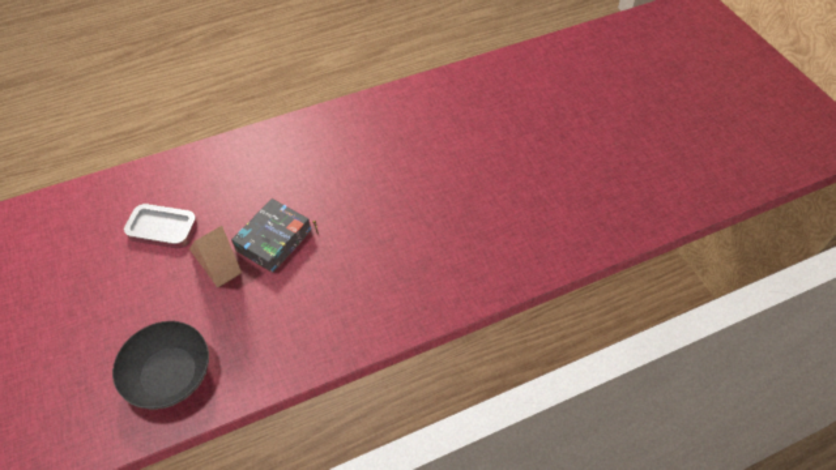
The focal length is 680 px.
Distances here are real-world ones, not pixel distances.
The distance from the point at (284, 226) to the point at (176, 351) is 0.24m.
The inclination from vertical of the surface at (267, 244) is 90°.
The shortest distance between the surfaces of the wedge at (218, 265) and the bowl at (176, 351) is 0.08m.
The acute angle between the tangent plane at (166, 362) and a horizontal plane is 0°.
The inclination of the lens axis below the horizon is 55°.
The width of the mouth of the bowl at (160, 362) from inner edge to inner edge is 0.12m.
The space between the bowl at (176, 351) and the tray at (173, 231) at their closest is 0.15m.
